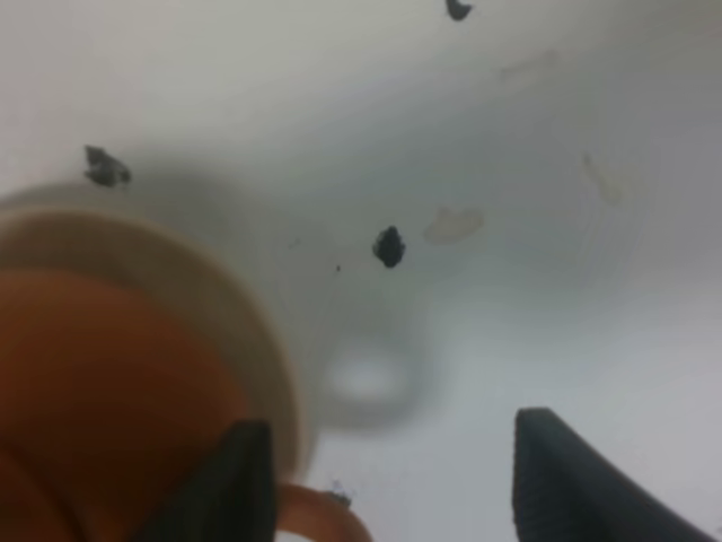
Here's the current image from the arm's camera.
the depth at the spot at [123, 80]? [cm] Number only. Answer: 16.1
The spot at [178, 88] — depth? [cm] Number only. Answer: 16.2
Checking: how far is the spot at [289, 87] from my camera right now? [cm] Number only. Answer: 16.3
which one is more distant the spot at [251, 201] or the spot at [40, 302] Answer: spot at [251, 201]
